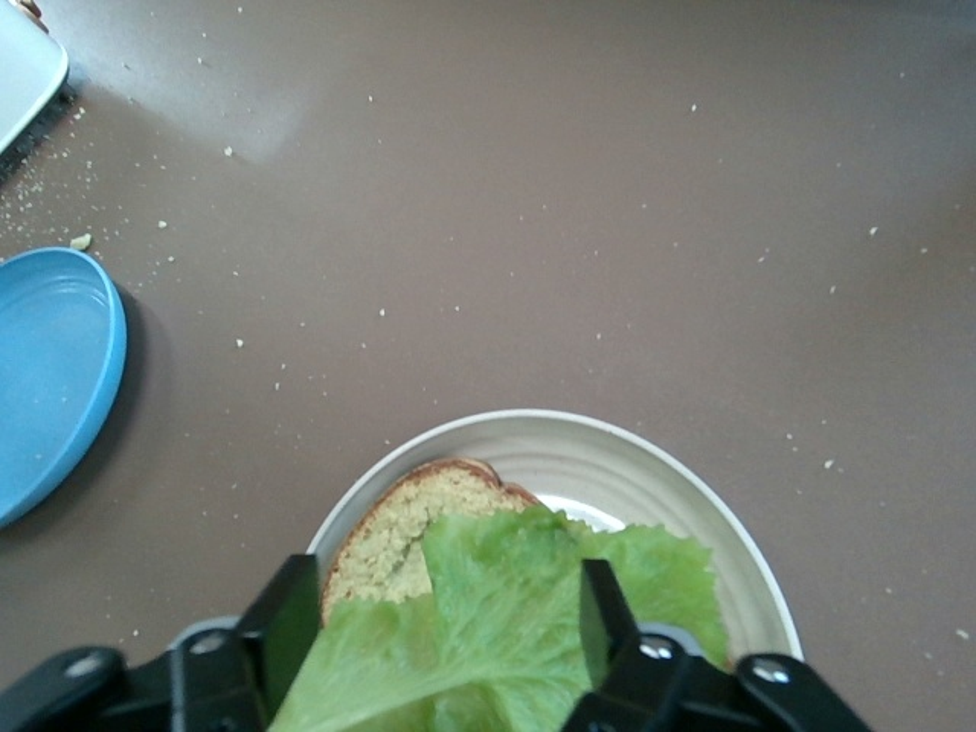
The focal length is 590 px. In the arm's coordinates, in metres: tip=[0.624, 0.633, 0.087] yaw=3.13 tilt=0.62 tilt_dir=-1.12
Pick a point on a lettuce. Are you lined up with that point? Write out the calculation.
Lettuce: pixel (479, 654)
Going straight down, the gripper lands at: (472, 587)
Gap right in the image ~ 0.004 m
Gap up in the image ~ -0.019 m
Image right, in the arm's axes = (cos(yaw), sin(yaw)) = (cos(3.13), sin(3.13)) = (-1.000, 0.012)
Image up, in the arm's axes = (-sin(yaw), cos(yaw)) = (-0.012, -1.000)
Move = gap right * image right + gap up * image up = 0.004 * (-1.000, 0.012) + (-0.019) * (-0.012, -1.000) = (-0.004, 0.019) m
Target = tip + move = (0.624, 0.633) + (-0.004, 0.019) = (0.620, 0.652) m
Length of the move = sqrt((-0.004)**2 + 0.019**2) = 0.019 m
Lined up (within 0.02 m)? 0.019 < 0.02, so yes
